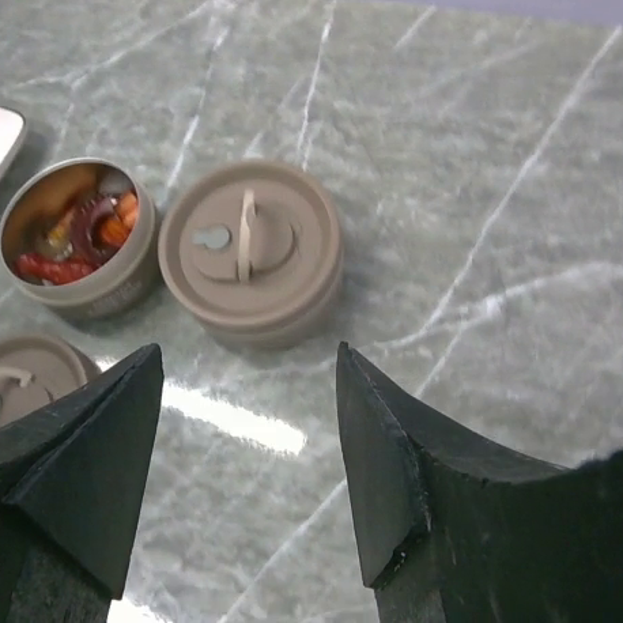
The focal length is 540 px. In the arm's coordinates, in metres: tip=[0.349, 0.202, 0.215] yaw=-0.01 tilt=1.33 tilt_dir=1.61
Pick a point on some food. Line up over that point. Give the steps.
Food: at (95, 225)
Going straight down, the gripper lands at: (324, 464)
Offset right in the image ≈ -0.157 m
Offset up in the image ≈ 0.166 m
Image right, in the arm's axes = (cos(yaw), sin(yaw)) = (cos(-0.01), sin(-0.01)) = (1.000, -0.010)
Image up, in the arm's axes = (-sin(yaw), cos(yaw)) = (0.010, 1.000)
Move = offset right × image right + offset up × image up = -0.157 × (1.000, -0.010) + 0.166 × (0.010, 1.000) = (-0.155, 0.168) m
Target = tip + move = (0.349, 0.202) + (-0.155, 0.168) = (0.194, 0.370) m
Length of the move = √((-0.155)² + 0.168²) = 0.229 m
Already lined up (within 0.02 m)? 0.229 ≥ 0.02, so no
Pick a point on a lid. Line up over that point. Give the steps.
Lid: at (249, 248)
Going straight down, the gripper lands at: (324, 464)
Offset right in the image ≈ -0.034 m
Offset up in the image ≈ 0.121 m
Image right, in the arm's axes = (cos(yaw), sin(yaw)) = (cos(-0.01), sin(-0.01)) = (1.000, -0.010)
Image up, in the arm's axes = (-sin(yaw), cos(yaw)) = (0.010, 1.000)
Move = offset right × image right + offset up × image up = -0.034 × (1.000, -0.010) + 0.121 × (0.010, 1.000) = (-0.033, 0.121) m
Target = tip + move = (0.349, 0.202) + (-0.033, 0.121) = (0.316, 0.323) m
Length of the move = √((-0.033)² + 0.121²) = 0.125 m
Already lined up (within 0.02 m)? 0.125 ≥ 0.02, so no
